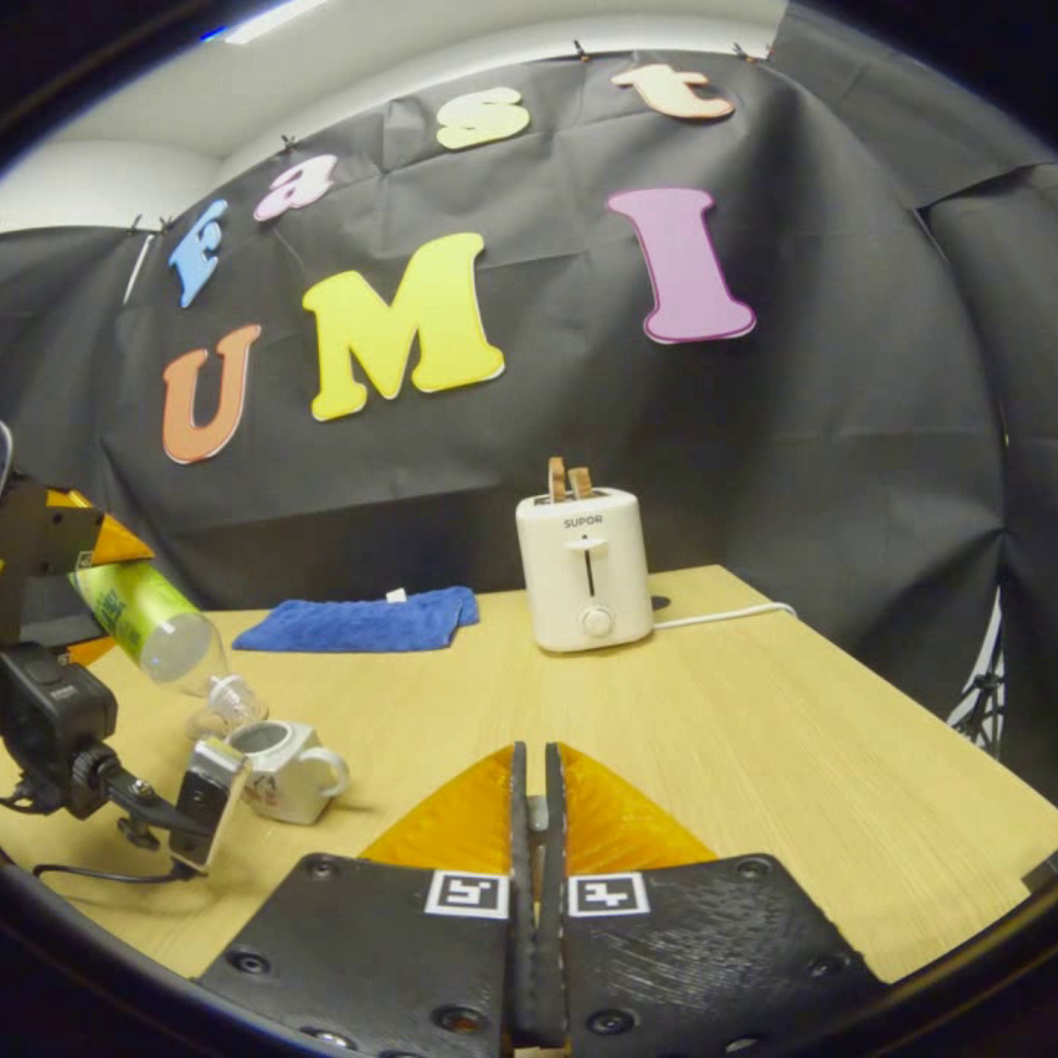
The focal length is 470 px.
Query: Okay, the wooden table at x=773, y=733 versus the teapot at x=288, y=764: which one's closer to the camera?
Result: teapot
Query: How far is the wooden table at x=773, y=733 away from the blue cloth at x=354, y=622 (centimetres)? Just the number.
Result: 53.0
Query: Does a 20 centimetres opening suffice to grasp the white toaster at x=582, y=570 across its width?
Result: yes
